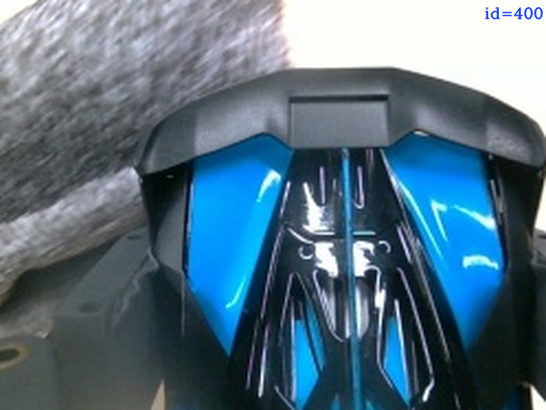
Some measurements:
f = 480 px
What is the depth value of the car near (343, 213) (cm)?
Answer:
7.7 centimeters
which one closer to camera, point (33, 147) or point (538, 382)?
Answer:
point (538, 382)
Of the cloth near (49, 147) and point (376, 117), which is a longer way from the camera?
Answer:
the cloth near (49, 147)
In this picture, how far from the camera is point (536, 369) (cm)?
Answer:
7.6 centimeters
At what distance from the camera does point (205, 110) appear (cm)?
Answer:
8.3 centimeters
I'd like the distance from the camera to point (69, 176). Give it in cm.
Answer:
11.0 centimeters
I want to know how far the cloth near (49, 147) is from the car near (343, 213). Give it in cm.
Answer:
6.7 centimeters
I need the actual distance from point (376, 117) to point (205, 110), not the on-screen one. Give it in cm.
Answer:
2.9 centimeters
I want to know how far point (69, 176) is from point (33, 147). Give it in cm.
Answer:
1.0 centimeters
